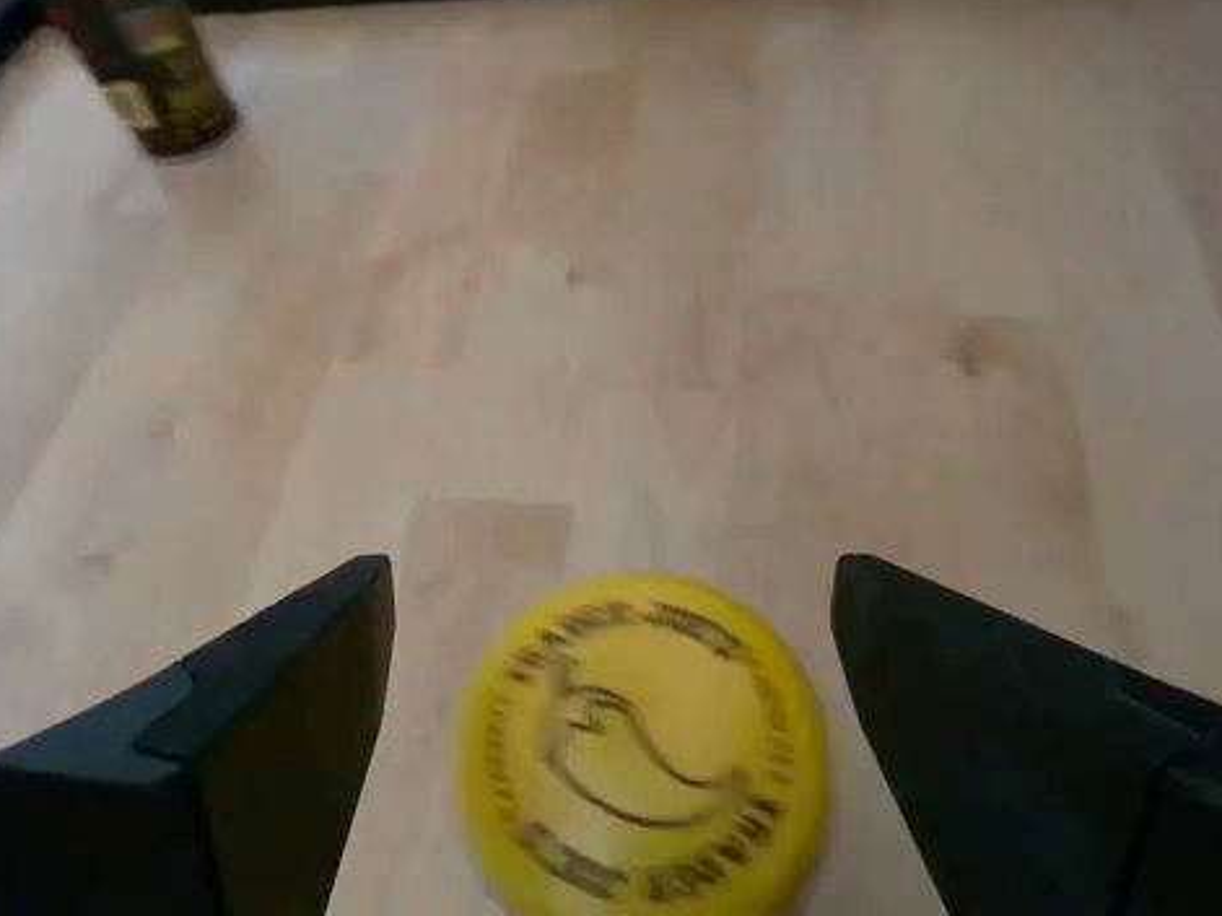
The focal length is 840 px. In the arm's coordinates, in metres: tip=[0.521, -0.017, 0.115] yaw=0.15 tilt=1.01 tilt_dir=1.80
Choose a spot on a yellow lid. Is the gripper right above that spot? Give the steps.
Yellow lid: at (642, 725)
Going straight down, the gripper lands at: (610, 618)
Offset right in the image ≈ 0.003 m
Offset up in the image ≈ -0.015 m
Image right, in the arm's axes = (cos(yaw), sin(yaw)) = (cos(0.15), sin(0.15)) = (0.989, 0.149)
Image up, in the arm's axes = (-sin(yaw), cos(yaw)) = (-0.149, 0.989)
Move = offset right · image right + offset up · image up = 0.003 · (0.989, 0.149) + (-0.015) · (-0.149, 0.989) = (0.005, -0.014) m
Goal = tip + move = (0.521, -0.017) + (0.005, -0.014) = (0.526, -0.031) m
Distance to move = √(0.005² + (-0.014)²) = 0.015 m
Lined up (within 0.02 m)? 0.015 < 0.02, so yes
